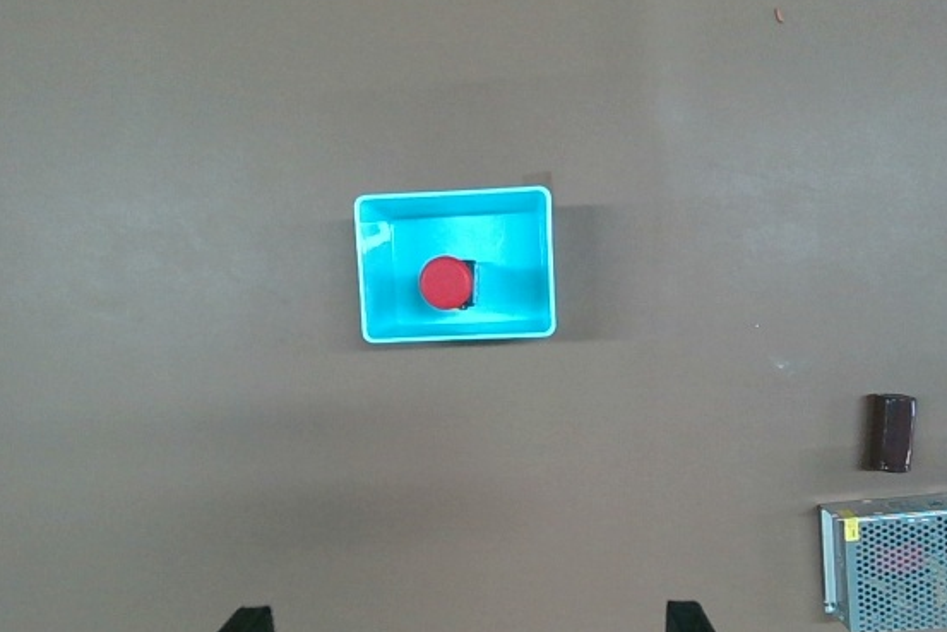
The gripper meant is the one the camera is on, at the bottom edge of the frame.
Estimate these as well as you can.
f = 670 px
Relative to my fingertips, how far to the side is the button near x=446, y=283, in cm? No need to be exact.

left 4 centimetres

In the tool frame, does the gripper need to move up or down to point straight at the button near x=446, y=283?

up

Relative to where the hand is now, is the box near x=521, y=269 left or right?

right

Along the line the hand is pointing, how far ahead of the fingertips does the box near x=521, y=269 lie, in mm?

402 millimetres

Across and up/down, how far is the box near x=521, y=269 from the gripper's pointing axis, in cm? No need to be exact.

right 1 centimetre, up 11 centimetres

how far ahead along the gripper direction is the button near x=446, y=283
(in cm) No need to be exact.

32 centimetres

